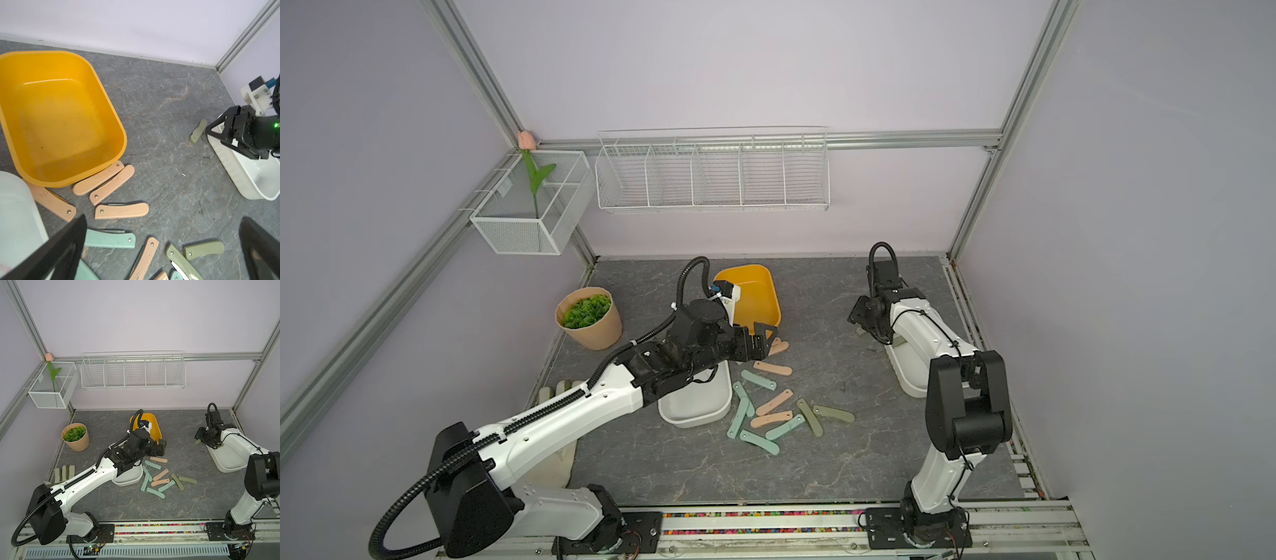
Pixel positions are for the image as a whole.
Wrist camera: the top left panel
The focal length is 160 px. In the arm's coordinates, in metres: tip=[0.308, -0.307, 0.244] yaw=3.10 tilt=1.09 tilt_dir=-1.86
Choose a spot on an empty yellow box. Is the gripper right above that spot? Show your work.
Empty yellow box: pixel (4, 109)
Where the gripper would land: (103, 237)
Offset right in the picture ≈ -0.185 m
Offset up in the picture ≈ 0.161 m
Picture right, in the arm's axes = (cos(yaw), sin(yaw)) = (cos(3.10), sin(3.10)) = (-0.999, 0.042)
Picture up, in the arm's axes = (-sin(yaw), cos(yaw)) = (-0.042, -0.999)
Move = offset right × picture right + offset up × picture up = -0.185 × (-0.999, 0.042) + 0.161 × (-0.042, -0.999) = (0.178, -0.169) m
Goal = tip + move = (0.308, -0.307) + (0.178, -0.169) = (0.486, -0.476) m
Length of the move = √(0.178² + (-0.169)²) = 0.245 m
Lined up (within 0.02 m)? 0.245 ≥ 0.02, so no
